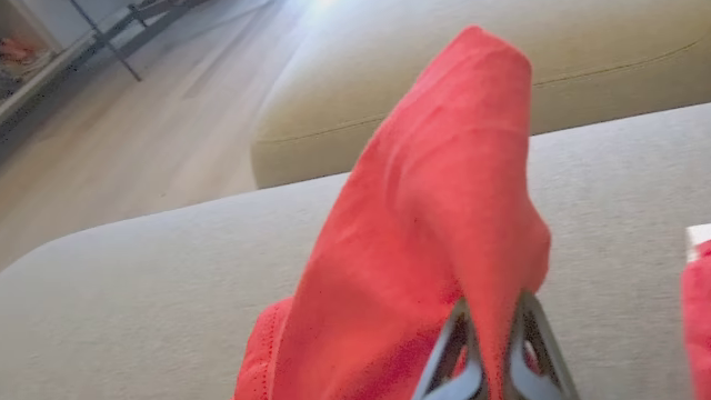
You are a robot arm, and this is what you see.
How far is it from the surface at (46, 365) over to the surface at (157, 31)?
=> 2.745 meters
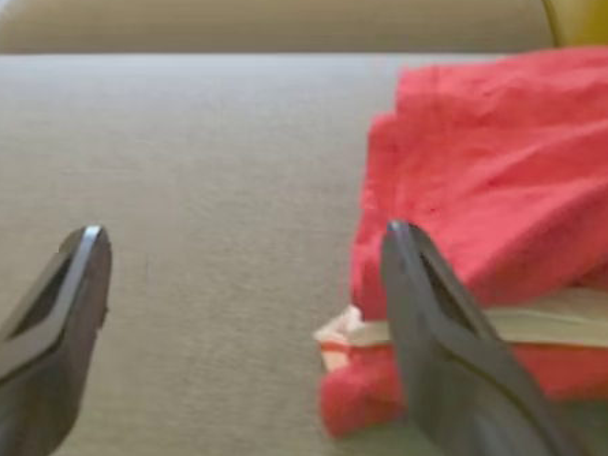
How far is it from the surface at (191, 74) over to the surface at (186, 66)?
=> 0.018 meters
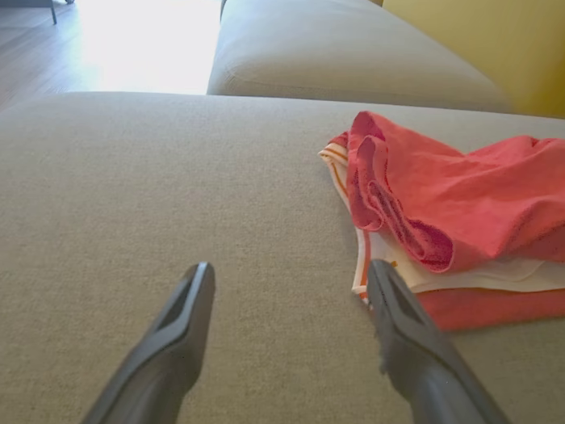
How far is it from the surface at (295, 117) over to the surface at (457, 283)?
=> 0.272 meters
